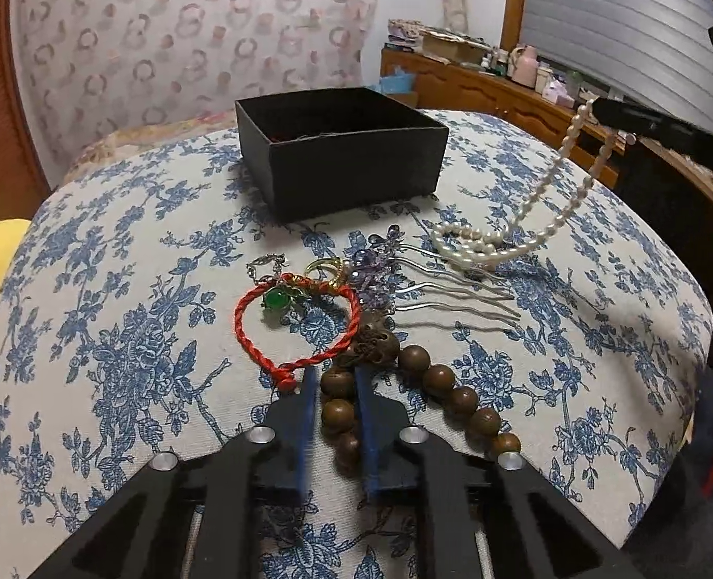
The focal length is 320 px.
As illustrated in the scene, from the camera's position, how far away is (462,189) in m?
0.25

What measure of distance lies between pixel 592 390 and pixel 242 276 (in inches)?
7.99

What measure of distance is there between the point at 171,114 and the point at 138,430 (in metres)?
2.11

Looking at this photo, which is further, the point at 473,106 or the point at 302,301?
the point at 473,106

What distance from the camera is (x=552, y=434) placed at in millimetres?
116

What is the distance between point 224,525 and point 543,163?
44.3 cm

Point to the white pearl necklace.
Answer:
(545, 202)

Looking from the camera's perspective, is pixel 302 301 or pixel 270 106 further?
pixel 270 106

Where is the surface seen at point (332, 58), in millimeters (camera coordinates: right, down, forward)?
(-131, -1541, 1716)

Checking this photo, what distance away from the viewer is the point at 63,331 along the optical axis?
0.411ft

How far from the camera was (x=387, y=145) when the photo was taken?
0.611 ft

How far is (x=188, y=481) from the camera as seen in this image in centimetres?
6.0

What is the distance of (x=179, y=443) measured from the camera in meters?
0.10

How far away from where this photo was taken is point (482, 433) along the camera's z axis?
110 mm

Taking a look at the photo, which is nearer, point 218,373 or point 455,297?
point 218,373

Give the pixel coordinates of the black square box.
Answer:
(343,150)

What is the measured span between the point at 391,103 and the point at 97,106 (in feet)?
6.81

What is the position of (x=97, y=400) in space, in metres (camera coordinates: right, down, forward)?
(-0.120, 0.052, 0.105)

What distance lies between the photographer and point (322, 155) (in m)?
0.17
